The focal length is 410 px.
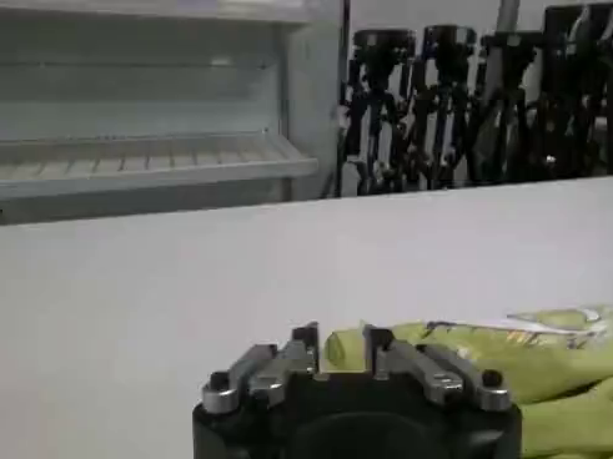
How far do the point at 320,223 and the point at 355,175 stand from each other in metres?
0.87

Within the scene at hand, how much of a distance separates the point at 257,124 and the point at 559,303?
1.15m

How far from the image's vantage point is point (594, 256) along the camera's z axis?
1.536 ft

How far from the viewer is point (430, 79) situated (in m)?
1.38

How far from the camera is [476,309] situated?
0.37 meters

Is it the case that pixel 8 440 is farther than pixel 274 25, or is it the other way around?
pixel 274 25

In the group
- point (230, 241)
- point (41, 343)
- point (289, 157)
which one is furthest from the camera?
point (289, 157)

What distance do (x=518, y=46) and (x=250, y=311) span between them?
139.7 centimetres

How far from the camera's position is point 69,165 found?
99.9 cm

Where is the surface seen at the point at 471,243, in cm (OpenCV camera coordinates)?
(20.1, 1.8, 49.5)

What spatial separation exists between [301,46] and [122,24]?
0.51m

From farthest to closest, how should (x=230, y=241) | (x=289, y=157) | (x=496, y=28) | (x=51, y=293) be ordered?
(x=496, y=28) → (x=289, y=157) → (x=230, y=241) → (x=51, y=293)

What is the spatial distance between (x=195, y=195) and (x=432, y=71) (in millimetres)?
890

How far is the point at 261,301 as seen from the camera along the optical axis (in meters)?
0.38

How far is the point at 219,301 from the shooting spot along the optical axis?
14.78 inches

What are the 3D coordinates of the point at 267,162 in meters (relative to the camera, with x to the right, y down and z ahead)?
(-0.096, -0.166, 1.033)

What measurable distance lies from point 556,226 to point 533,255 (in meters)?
0.12

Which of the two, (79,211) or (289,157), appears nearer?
(289,157)

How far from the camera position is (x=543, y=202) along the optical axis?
2.103ft

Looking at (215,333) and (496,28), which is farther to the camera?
(496,28)

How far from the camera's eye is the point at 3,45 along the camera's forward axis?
43.18 inches

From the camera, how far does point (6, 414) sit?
25.8cm

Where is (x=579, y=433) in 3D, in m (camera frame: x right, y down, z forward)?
(0.158, 0.118, 0.230)
